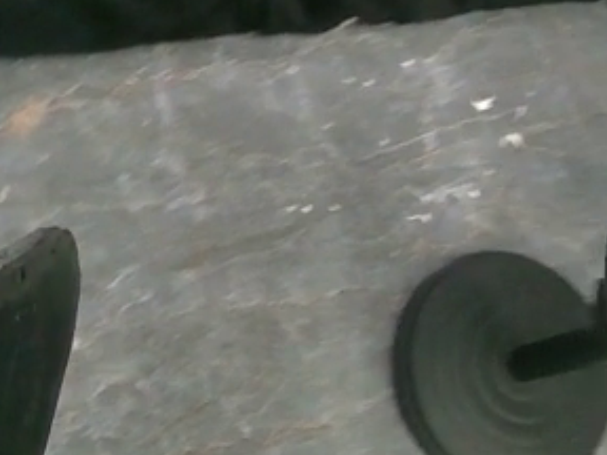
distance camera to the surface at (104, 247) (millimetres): 405
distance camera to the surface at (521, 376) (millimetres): 422
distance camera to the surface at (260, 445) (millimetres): 402
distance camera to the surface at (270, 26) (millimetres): 438
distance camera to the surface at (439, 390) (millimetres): 415
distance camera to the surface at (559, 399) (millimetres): 431
